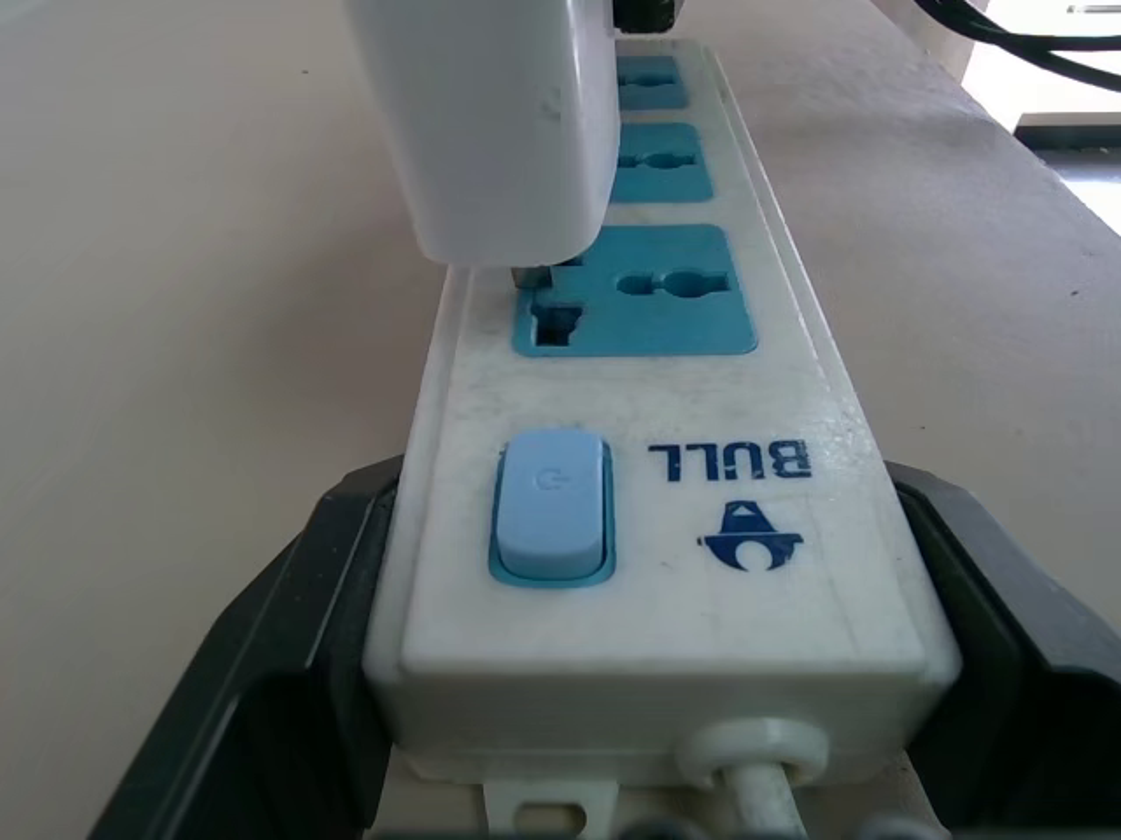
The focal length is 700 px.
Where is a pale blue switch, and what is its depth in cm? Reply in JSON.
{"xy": [550, 525], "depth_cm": 6.8}
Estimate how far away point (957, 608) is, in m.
0.065
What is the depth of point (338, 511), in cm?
7.5
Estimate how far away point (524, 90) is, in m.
0.068
